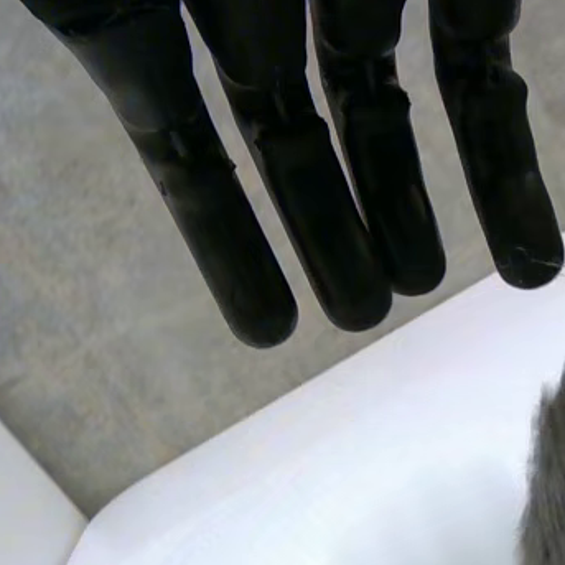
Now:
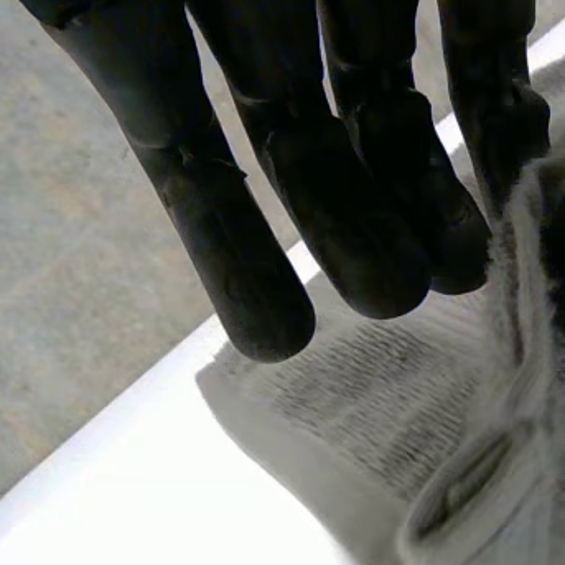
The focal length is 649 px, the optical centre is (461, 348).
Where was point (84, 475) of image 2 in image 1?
[198, 503]
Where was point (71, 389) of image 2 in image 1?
[199, 408]
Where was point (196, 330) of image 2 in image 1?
[319, 376]
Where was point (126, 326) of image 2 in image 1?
[258, 361]
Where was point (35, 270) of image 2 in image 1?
[193, 298]
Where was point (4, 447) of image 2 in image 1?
[132, 448]
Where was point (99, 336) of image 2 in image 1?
[233, 366]
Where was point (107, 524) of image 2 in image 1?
out of view
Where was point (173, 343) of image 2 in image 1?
[296, 384]
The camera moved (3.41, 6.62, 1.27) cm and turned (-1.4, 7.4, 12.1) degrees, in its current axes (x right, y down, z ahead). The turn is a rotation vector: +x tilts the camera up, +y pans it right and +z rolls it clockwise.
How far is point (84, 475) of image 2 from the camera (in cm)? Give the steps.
Same point in image 1: (198, 503)
Lens distortion: small
Corrected for the turn = (198, 503) rotated by (1.4, -7.4, -12.1) degrees = (137, 559)
Parallax in y = 559 - 475 = 84 px
Pixels from centre = 559 - 348 = 211 px
Depth = (focal length · move down - pixels from centre · move ahead) / parallax = (649 · 6.62 - 211 · 1.27) / 84 = (4296.38 - 267.97) / 84 = 4028.41 / 84 = 48.0 cm
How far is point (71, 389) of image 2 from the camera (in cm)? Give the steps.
Same point in image 1: (199, 408)
Lens distortion: small
Corrected for the turn = (199, 408) rotated by (1.4, -7.4, -12.1) degrees = (116, 461)
Parallax in y = 461 - 389 = 72 px
Pixels from centre = 461 - 348 = 113 px
Depth = (focal length · move down - pixels from centre · move ahead) / parallax = (649 · 6.62 - 113 · 1.27) / 72 = (4296.38 - 143.51) / 72 = 4152.87 / 72 = 57.7 cm
